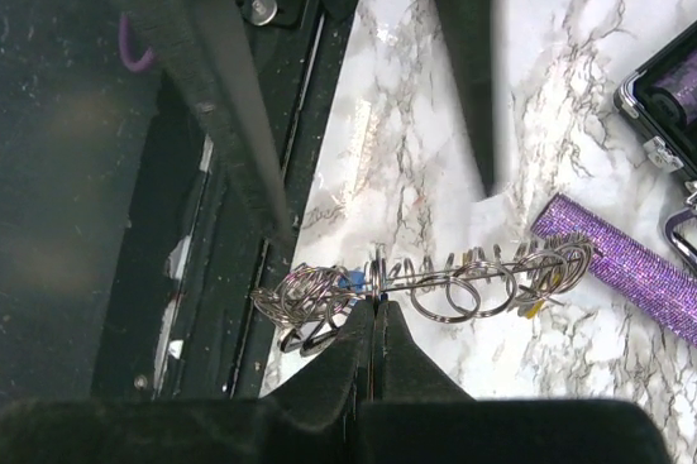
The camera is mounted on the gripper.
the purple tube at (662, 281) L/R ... Right.
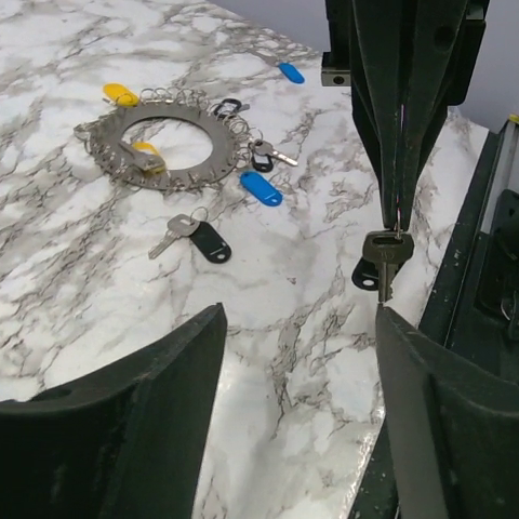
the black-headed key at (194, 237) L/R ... Left.
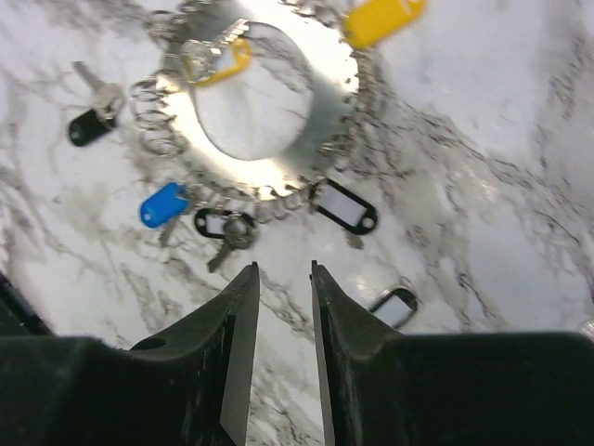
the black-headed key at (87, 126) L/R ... Left.
